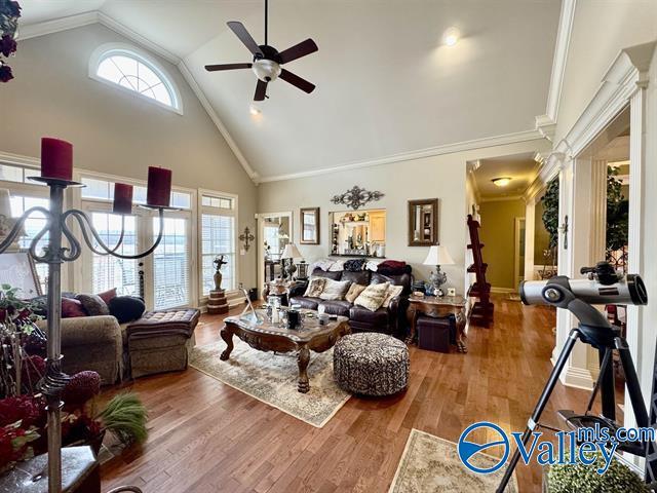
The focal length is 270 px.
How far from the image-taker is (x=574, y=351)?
8.80 feet

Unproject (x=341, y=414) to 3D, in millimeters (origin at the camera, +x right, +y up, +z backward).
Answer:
(104, -1360, -2219)

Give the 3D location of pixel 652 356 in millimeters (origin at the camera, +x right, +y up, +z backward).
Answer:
(1656, -564, -1399)

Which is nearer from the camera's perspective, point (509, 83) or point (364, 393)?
point (364, 393)

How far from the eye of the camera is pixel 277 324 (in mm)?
2934

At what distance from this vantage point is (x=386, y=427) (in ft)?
6.78

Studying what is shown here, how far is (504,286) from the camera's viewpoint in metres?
7.55

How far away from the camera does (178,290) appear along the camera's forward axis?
4980mm

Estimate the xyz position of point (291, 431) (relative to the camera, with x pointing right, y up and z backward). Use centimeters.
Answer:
(-28, -137, -202)

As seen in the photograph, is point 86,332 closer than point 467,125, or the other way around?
point 86,332

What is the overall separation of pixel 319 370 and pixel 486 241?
270 inches

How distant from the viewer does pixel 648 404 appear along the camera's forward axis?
56.3 inches

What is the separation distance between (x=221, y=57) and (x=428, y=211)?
4.07 metres

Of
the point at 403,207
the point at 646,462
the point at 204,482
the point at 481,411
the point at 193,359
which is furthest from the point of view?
the point at 403,207

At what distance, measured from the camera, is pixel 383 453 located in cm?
182

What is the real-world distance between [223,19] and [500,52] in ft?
11.4

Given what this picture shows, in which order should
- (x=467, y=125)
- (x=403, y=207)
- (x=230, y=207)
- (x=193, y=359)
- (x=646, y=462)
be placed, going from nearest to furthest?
(x=646, y=462), (x=193, y=359), (x=467, y=125), (x=403, y=207), (x=230, y=207)

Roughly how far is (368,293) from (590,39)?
3.39 meters

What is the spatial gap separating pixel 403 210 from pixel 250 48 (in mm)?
3269

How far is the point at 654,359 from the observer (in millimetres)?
1286

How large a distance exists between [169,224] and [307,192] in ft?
8.80

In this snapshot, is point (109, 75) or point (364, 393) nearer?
point (364, 393)

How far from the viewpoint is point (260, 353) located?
3.38 m
